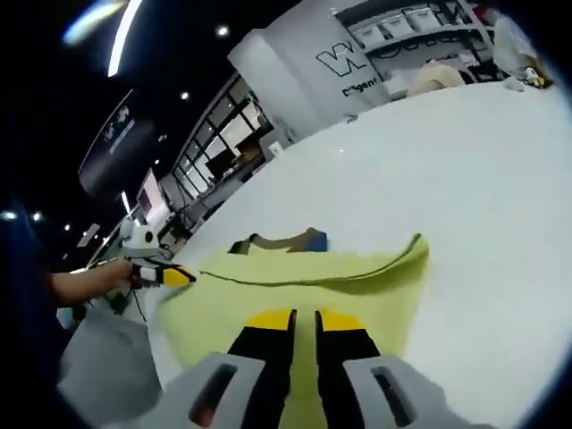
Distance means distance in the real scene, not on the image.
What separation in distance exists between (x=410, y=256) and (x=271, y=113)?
2792mm

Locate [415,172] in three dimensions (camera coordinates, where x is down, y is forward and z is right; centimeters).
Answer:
(-6.7, 20.5, 15.3)

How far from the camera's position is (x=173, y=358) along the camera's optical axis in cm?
16.9

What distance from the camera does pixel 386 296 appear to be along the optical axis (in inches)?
4.41

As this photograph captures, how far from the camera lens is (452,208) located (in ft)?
0.424

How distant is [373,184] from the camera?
24.1 centimetres

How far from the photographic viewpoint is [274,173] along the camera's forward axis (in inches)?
26.80

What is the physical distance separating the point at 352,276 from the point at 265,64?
9.525 ft

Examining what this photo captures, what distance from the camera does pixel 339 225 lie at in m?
0.214

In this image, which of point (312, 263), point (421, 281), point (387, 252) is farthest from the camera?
point (312, 263)

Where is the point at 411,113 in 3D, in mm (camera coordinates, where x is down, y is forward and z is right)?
(-330, 415, 340)

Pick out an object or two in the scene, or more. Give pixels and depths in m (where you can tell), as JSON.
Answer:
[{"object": "yellow garment", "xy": [304, 304], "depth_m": 0.147}, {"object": "white table", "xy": [464, 160]}]

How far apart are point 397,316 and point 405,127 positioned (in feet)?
1.397

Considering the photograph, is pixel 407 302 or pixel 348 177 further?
pixel 348 177

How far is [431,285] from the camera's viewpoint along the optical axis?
0.099 metres

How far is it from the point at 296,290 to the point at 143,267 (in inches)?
10.92

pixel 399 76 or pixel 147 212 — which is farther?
pixel 399 76

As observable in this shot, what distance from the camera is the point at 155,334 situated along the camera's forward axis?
250mm
